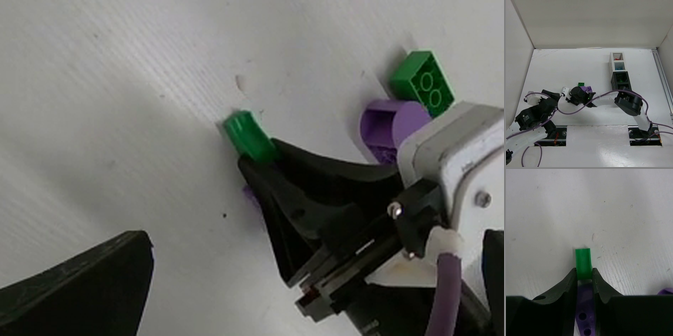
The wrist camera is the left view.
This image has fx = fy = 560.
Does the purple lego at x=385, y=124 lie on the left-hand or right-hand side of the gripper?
right
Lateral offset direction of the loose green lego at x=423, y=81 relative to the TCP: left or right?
right
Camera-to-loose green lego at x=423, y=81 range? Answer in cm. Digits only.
40.8
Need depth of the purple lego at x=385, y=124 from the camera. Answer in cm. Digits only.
38.0
